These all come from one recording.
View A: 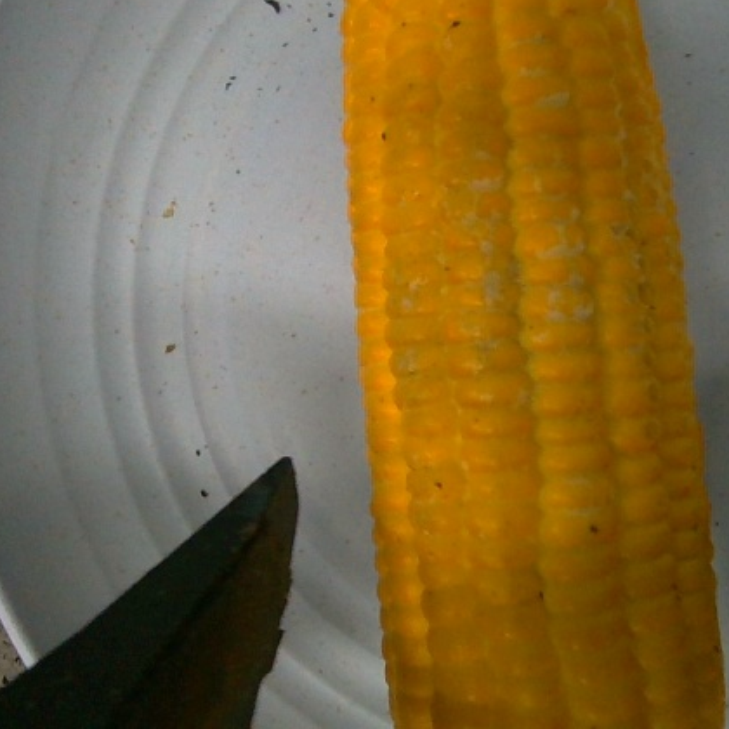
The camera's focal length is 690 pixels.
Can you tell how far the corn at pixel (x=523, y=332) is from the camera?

approx. 0.080m

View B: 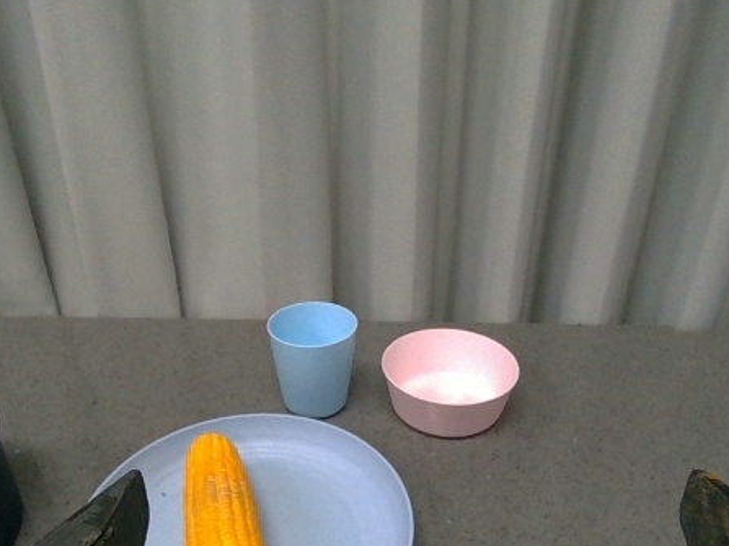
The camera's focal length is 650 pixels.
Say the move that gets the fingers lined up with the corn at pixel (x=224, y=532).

0.083m left / 0.229m down

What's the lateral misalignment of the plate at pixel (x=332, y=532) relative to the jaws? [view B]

0.019m left

